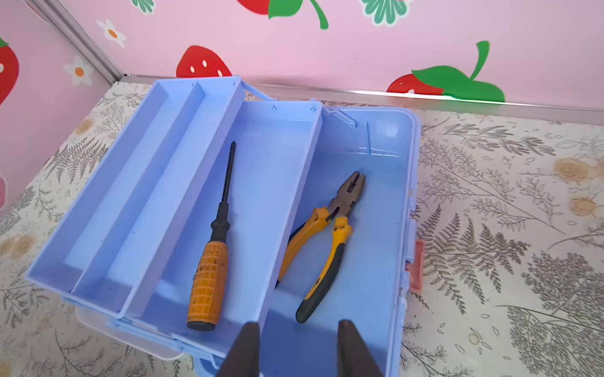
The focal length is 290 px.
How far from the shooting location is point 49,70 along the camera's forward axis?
584 millimetres

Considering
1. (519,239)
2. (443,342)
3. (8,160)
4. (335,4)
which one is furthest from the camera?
(8,160)

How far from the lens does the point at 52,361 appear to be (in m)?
0.35

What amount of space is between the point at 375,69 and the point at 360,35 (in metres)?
0.05

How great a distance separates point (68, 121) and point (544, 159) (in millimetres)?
852

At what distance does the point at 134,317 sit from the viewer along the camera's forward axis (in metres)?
0.21

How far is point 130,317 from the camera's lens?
0.686 ft

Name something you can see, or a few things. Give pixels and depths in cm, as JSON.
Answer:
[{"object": "tray", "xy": [139, 172], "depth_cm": 30.2}]

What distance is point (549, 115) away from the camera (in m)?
0.34

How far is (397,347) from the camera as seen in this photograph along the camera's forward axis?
0.680 ft

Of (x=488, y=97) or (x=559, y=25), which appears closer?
(x=559, y=25)

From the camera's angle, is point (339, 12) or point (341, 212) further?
point (339, 12)

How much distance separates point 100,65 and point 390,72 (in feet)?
2.12

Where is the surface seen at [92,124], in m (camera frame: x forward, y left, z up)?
(0.582, 0.429, 0.123)

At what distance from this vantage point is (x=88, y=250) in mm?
268

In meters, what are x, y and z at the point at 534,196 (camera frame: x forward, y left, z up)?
(0.299, -0.236, -0.007)

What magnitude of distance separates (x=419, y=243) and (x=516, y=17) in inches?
9.56

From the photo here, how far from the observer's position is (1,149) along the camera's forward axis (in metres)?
0.54
